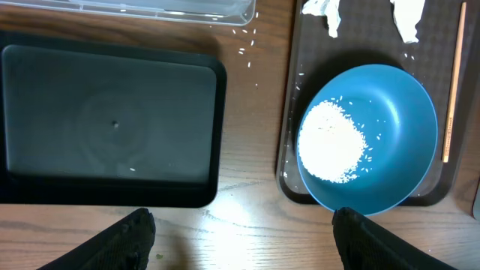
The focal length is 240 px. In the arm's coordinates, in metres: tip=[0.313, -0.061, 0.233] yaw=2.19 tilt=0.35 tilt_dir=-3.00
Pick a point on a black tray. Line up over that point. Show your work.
Black tray: pixel (112, 124)
Going straight down, the gripper lands at: (211, 135)
Error right in the image ≈ -0.123 m
Error up in the image ≈ 0.015 m
Image right, in the arm's axes = (cos(yaw), sin(yaw)) = (cos(2.19), sin(2.19)) = (-0.580, 0.814)
Image up, in the arm's axes = (-sin(yaw), cos(yaw)) = (-0.814, -0.580)
Move = error right × image right + error up × image up = -0.123 × (-0.580, 0.814) + 0.015 × (-0.814, -0.580) = (0.059, -0.109) m
New position = tip + move = (0.313, -0.061) + (0.059, -0.109) = (0.372, -0.170) m
Length of the move = √(0.059² + (-0.109)²) = 0.124 m
Lined up before the move (within 0.02 m)? 0.124 ≥ 0.02, so no
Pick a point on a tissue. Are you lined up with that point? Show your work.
Tissue: pixel (402, 17)
Going straight down, the gripper lands at: (211, 135)
Error right in the image ≈ 0.264 m
Error up in the image ≈ 0.165 m
Image right, in the arm's axes = (cos(yaw), sin(yaw)) = (cos(2.19), sin(2.19)) = (-0.580, 0.814)
Image up, in the arm's axes = (-sin(yaw), cos(yaw)) = (-0.814, -0.580)
Move = error right × image right + error up × image up = 0.264 × (-0.580, 0.814) + 0.165 × (-0.814, -0.580) = (-0.287, 0.119) m
New position = tip + move = (0.313, -0.061) + (-0.287, 0.119) = (0.026, 0.058) m
Length of the move = √((-0.287)² + 0.119²) = 0.311 m
Lined up (within 0.02 m)? 0.311 ≥ 0.02, so no
